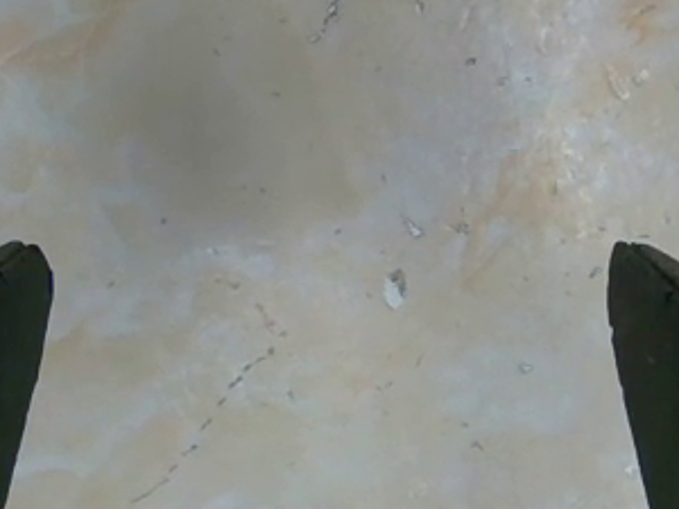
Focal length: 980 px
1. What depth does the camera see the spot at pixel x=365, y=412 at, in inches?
9.4 in
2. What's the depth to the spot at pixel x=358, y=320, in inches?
9.1 in
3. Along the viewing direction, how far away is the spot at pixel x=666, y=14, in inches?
8.7 in
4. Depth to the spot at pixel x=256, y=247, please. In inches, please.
8.7 in
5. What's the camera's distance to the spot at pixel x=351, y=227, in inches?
8.8 in
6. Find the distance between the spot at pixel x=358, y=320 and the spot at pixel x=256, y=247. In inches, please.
1.2 in
